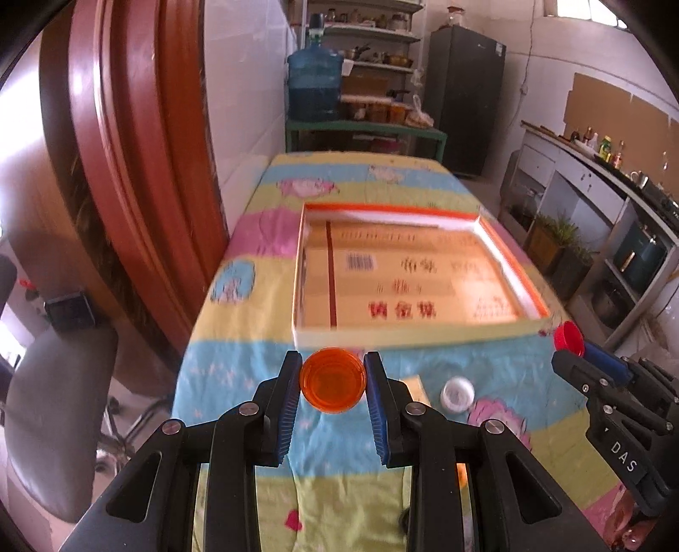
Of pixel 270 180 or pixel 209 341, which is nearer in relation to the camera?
pixel 209 341

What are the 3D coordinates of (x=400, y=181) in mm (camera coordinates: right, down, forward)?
(150, -251, 547)

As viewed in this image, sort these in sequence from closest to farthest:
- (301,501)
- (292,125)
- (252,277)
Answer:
1. (301,501)
2. (252,277)
3. (292,125)

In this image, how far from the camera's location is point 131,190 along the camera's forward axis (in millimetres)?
200

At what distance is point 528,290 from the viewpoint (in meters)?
0.28

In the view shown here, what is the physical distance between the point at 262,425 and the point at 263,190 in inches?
19.44

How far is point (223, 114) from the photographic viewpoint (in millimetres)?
285

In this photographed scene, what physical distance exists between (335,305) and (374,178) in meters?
0.39

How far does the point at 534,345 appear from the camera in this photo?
9.71 inches

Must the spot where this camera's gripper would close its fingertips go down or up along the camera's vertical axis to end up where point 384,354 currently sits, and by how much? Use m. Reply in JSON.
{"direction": "down", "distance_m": 0.024}

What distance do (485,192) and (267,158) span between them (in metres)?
2.06

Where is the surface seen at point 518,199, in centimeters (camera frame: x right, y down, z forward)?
(123.3, -61.6, 136.0)

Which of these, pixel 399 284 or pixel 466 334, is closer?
pixel 466 334

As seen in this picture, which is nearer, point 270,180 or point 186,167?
point 186,167

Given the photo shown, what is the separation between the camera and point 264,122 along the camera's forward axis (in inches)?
22.27

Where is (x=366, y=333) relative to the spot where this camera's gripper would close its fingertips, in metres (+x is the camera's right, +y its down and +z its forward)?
(0.028, 0.002, 0.094)

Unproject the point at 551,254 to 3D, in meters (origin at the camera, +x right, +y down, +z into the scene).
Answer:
(1.200, -0.206, 1.073)

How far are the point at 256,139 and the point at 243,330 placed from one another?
0.46 meters

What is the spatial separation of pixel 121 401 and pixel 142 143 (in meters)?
0.85

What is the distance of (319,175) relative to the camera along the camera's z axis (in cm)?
54.5

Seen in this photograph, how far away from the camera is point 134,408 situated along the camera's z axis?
0.60 metres

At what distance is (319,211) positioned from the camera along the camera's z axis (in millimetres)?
383

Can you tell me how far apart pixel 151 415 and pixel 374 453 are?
0.73 metres

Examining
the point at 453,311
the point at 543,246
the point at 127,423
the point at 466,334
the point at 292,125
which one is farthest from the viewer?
the point at 543,246

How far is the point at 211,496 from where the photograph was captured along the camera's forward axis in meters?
0.04

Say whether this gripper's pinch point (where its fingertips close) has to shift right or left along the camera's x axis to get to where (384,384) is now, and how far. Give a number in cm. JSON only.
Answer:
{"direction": "right", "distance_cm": 1.9}

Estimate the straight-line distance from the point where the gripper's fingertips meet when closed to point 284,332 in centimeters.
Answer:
13.1
